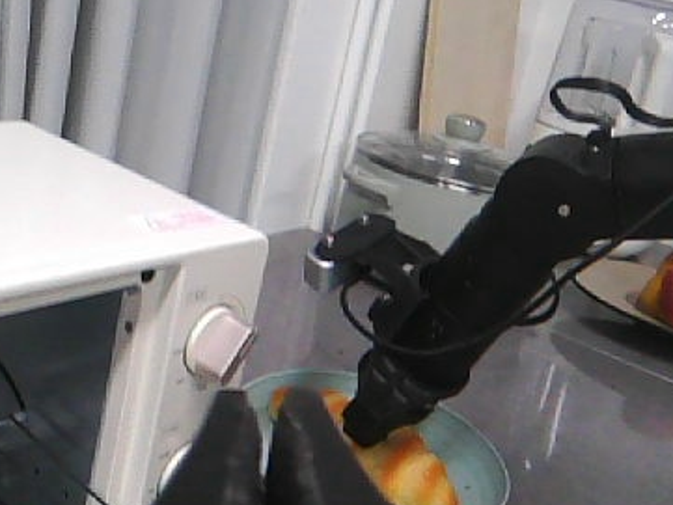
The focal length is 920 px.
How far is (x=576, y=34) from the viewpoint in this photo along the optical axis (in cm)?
142.1

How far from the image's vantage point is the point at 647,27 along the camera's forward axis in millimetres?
1338

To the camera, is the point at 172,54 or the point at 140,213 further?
the point at 172,54

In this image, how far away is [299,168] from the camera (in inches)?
43.73

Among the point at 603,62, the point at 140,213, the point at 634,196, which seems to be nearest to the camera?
the point at 140,213

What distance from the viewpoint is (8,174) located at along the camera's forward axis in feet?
1.500

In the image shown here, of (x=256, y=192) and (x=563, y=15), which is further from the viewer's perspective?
(x=563, y=15)

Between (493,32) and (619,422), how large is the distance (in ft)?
2.353

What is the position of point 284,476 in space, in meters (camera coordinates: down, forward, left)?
(0.022, 0.093, 0.005)

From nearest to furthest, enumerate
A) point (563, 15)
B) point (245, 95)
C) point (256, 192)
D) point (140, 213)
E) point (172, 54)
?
point (140, 213)
point (172, 54)
point (245, 95)
point (256, 192)
point (563, 15)

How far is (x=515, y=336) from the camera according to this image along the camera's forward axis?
93.0 cm

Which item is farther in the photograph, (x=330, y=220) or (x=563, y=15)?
(x=563, y=15)

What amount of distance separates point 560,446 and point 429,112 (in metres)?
0.615

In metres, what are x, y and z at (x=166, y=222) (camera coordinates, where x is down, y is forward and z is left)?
(-0.014, 0.438, 0.082)

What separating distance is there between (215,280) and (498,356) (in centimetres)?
49.2

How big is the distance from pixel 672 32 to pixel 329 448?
4.414ft

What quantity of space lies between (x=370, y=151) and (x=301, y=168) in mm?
130

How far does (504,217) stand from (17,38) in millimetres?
435

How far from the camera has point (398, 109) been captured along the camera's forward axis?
1239 mm

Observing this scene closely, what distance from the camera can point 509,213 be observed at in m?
0.512

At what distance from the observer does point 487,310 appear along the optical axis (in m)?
0.533

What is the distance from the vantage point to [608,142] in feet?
1.579

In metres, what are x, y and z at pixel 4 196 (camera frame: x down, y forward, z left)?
(-0.026, 0.422, 0.156)
